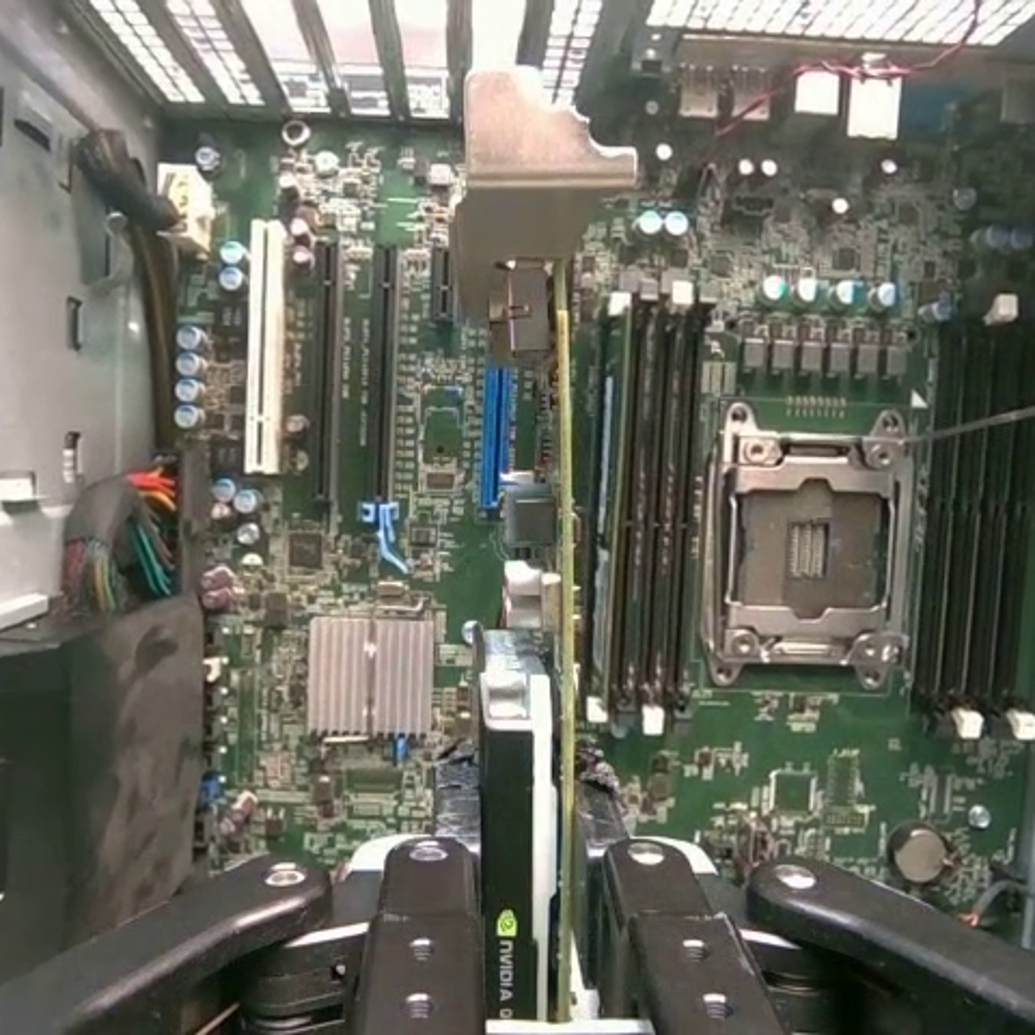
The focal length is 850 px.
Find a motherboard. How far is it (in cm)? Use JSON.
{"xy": [811, 581], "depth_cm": 30.9}
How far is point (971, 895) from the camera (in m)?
0.32
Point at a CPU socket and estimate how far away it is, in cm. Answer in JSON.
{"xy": [811, 512], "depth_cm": 30.7}
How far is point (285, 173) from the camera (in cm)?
29.3
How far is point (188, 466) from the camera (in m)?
0.28
